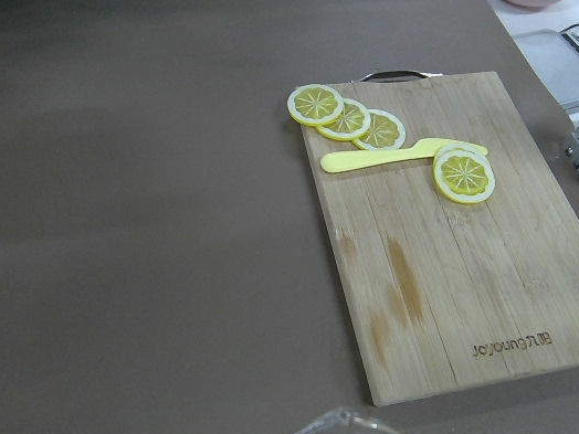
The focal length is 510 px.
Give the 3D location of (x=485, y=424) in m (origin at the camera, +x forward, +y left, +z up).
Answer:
(0.391, -0.150, -0.159)

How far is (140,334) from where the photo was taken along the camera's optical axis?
40.8 cm

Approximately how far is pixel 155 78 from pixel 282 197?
7.97 inches

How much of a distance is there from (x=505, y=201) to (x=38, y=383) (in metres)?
0.427

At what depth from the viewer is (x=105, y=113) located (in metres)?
0.524

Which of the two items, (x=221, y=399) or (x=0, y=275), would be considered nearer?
(x=221, y=399)

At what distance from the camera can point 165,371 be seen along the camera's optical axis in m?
0.394

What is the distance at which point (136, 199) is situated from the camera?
0.473 meters

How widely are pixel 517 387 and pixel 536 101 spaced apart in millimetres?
330

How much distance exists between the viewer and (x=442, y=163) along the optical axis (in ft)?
1.593

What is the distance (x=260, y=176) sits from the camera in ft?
1.633

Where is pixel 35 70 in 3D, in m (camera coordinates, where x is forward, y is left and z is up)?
(0.548, 0.270, 0.157)

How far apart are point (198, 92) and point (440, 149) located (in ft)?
0.854

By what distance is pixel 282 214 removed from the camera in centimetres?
47.6

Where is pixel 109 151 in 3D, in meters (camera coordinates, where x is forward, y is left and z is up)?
(0.499, 0.174, 0.063)

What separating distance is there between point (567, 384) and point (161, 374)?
0.324 m

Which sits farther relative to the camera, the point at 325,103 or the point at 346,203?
the point at 325,103

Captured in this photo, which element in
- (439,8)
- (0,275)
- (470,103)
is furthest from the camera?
(439,8)

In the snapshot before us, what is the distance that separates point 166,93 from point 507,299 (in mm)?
392

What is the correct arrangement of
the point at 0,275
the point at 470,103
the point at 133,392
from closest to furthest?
the point at 133,392 < the point at 0,275 < the point at 470,103

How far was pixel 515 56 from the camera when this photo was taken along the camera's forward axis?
618mm

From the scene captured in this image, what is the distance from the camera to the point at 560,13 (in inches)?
33.63

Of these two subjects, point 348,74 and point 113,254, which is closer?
point 113,254
